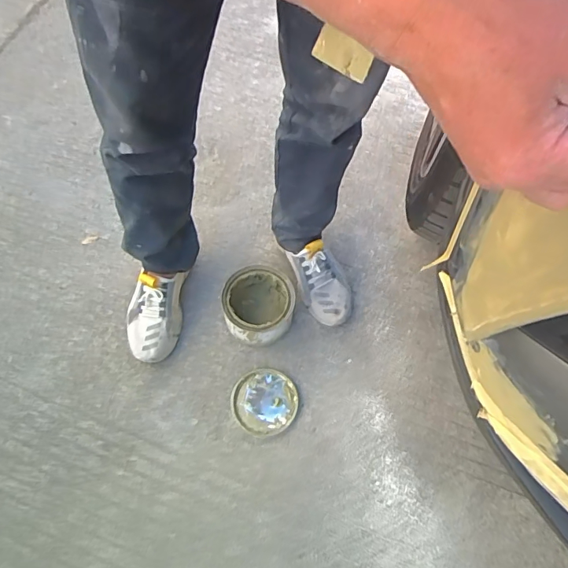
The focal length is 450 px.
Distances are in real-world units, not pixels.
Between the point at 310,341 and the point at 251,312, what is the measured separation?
13.3cm

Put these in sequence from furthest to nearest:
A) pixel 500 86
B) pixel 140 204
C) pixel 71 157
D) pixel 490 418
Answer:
pixel 71 157 → pixel 140 204 → pixel 490 418 → pixel 500 86

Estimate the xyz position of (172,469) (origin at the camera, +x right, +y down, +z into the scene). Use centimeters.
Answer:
(-19.3, 32.2, 77.5)

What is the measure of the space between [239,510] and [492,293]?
1.883 ft

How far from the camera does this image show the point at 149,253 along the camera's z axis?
79.0cm

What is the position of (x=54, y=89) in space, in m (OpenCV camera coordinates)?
(-0.563, -0.478, 1.097)

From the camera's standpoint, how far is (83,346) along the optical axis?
33.70 inches

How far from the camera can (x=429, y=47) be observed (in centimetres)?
18.7

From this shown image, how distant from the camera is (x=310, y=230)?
0.823 metres

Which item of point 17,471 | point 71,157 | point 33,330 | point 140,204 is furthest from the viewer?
point 71,157

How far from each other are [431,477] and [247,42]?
1124 mm

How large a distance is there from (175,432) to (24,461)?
10.09 inches

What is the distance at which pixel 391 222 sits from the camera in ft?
3.222

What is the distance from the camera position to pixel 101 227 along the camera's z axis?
96.2cm

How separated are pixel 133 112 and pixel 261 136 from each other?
59.3cm

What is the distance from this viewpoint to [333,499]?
0.767 m

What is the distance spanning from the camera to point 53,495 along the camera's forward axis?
2.454 ft

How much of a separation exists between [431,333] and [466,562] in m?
0.390

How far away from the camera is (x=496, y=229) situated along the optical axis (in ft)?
1.286

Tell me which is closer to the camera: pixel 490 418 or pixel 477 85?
pixel 477 85

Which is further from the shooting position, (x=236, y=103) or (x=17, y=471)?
(x=236, y=103)

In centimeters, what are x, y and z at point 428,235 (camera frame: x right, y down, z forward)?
(24.1, -8.1, 74.5)

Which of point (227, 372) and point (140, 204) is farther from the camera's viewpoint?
point (227, 372)
